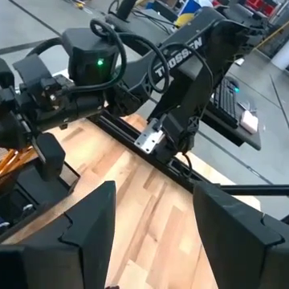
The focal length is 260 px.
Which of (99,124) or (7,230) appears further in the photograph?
(99,124)

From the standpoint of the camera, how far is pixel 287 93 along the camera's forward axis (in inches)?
214.10

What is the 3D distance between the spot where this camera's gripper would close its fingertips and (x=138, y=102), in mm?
318

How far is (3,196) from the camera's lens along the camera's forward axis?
395mm

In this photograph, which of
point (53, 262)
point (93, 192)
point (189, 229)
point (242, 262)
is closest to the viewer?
point (53, 262)

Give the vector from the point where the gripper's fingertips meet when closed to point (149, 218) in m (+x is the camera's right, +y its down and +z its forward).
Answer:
(0.006, 0.141, 0.454)

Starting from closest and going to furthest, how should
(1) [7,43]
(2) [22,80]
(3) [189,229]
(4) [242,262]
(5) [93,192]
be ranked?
(4) [242,262]
(5) [93,192]
(2) [22,80]
(3) [189,229]
(1) [7,43]

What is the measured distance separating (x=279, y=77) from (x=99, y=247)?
6439mm

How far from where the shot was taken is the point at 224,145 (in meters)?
2.852

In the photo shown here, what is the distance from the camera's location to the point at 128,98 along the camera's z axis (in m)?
0.402

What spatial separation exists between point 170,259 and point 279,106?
529.3 centimetres

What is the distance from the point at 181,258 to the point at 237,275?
1.656 ft

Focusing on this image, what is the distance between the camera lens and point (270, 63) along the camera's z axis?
19.204 ft

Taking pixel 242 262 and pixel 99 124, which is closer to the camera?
pixel 242 262

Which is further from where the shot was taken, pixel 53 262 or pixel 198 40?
pixel 198 40

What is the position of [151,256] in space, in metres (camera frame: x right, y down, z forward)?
(0.014, 0.217, 0.501)

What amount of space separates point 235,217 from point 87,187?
1.617 feet

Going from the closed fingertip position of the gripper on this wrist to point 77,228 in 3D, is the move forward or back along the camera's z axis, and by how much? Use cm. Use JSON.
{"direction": "back", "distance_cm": 4.6}

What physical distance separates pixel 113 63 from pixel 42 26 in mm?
2916

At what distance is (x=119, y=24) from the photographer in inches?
38.04

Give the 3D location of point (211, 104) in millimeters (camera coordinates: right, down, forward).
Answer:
(248, -148, 983)

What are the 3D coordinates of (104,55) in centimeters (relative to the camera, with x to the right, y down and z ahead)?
(-5.1, -11.4, 33.2)

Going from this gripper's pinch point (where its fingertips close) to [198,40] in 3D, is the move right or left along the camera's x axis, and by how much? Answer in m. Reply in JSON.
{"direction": "right", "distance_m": 0.083}

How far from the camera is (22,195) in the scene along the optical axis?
408mm

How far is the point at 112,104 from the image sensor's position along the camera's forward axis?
412 mm

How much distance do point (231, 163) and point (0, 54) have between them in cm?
233.2

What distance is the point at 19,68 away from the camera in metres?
0.291
